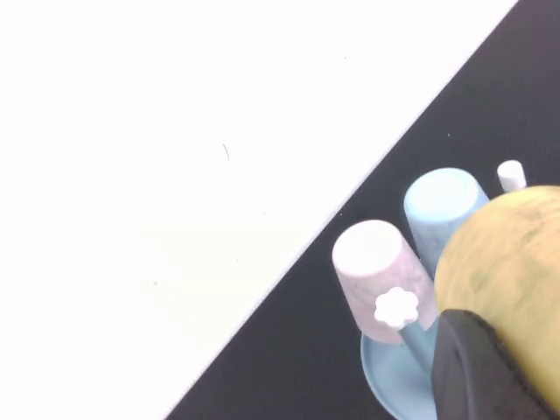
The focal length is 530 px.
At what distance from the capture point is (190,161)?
54.2 cm

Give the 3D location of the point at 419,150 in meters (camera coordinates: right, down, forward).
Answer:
(0.193, -0.091, 0.747)

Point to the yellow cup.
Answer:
(515, 262)

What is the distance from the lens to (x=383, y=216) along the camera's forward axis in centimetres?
68.7

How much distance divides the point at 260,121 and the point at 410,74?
0.918ft

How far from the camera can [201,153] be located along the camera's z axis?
54.9cm

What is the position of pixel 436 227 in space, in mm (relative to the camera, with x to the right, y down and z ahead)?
(125, 10, 432)

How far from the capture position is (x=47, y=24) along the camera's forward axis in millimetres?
407

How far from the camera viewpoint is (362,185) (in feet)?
2.45

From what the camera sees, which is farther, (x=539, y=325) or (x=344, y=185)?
(x=344, y=185)

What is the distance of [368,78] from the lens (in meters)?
0.70

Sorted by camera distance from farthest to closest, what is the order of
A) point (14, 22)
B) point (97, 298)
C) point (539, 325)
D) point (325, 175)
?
point (325, 175) → point (97, 298) → point (14, 22) → point (539, 325)

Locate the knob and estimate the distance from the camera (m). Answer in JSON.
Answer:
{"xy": [397, 308], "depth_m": 0.384}

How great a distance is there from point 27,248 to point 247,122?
0.25 metres

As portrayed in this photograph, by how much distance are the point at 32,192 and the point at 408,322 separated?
0.31 m

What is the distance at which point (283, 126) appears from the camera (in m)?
0.62

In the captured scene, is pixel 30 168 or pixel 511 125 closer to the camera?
pixel 30 168

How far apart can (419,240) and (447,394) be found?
0.35 meters

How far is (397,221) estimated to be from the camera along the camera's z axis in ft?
2.20
